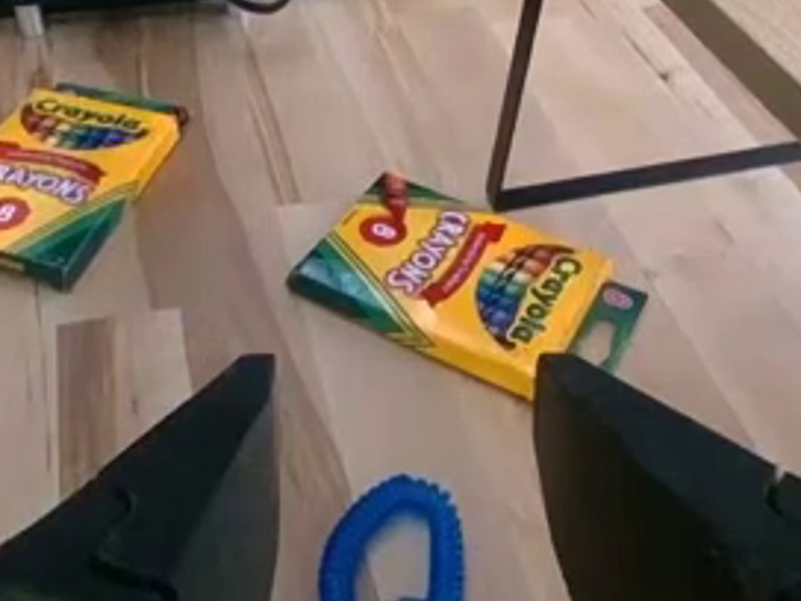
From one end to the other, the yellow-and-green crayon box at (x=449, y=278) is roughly 114 mm.
